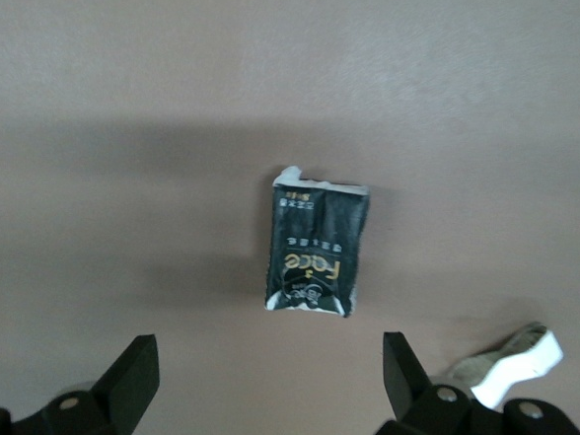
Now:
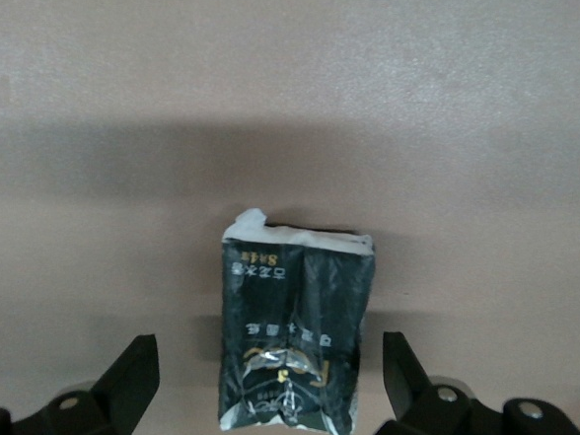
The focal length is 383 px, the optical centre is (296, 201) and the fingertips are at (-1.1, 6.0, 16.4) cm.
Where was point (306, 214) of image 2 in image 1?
[325, 172]
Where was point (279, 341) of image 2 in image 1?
[307, 250]
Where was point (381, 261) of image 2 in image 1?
[374, 206]
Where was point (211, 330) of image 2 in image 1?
[255, 259]
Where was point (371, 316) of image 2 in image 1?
[366, 243]
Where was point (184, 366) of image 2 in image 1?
[234, 280]
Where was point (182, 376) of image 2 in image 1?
[233, 285]
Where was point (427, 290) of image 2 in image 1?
[404, 226]
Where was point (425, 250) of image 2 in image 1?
[403, 199]
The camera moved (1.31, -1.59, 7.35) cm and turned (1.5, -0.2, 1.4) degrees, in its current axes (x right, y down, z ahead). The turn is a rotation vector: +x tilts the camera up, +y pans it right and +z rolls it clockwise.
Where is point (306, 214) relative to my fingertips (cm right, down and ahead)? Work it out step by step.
Same point in image 1: (325, 172)
Lens distortion: small
Corrected for the turn = (325, 172) rotated by (-1.5, 0.2, -1.4) degrees = (326, 181)
Disparity in y = 181 − 214 = -33 px
Pixels from centre = 181 − 201 = -20 px
Depth = (focal length × move down − pixels from centre × move ahead) ÷ disparity = (383 × (-1.59) − (-20) × 7.35) ÷ (-33) = (-608.97 − (-147)) ÷ (-33) = -461.97 ÷ (-33) = 14.0 cm
Right of the camera = (x − centre x) × depth ÷ focal length = (306 − 296) × 14.0 ÷ 383 = 0.4 cm
Down from the camera = (y − centre y) × depth ÷ focal length = (214 − 201) × 14.0 ÷ 383 = 0.5 cm
From the fingertips = (right, down, depth) − fingertips = (0.4, 0.5, 14.0) − (-1.1, 6.0, 16.4) = (1.5, -5.5, -2.4) cm
Between the fingers? no
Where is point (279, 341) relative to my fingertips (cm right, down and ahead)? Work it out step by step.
Same point in image 1: (307, 250)
Lens distortion: small
Corrected for the turn = (307, 250) rotated by (-1.5, 0.2, -1.4) degrees = (310, 260)
Disparity in y = 260 − 341 = -81 px
Pixels from centre = 260 − 201 = 59 px
Depth = (focal length × move down − pixels from centre × move ahead) ÷ disparity = (383 × (-1.59) − 59 × 7.35) ÷ (-81) = (-608.97 − 433.65) ÷ (-81) = -1042.62 ÷ (-81) = 12.9 cm
Right of the camera = (x − centre x) × depth ÷ focal length = (279 − 296) × 12.9 ÷ 383 = -0.6 cm
Down from the camera = (y − centre y) × depth ÷ focal length = (341 − 201) × 12.9 ÷ 383 = 4.7 cm
From the fingertips = (right, down, depth) − fingertips = (-0.6, 4.7, 12.9) − (-1.1, 6.0, 16.4) = (0.5, -1.3, -3.5) cm
Between the fingers? maybe
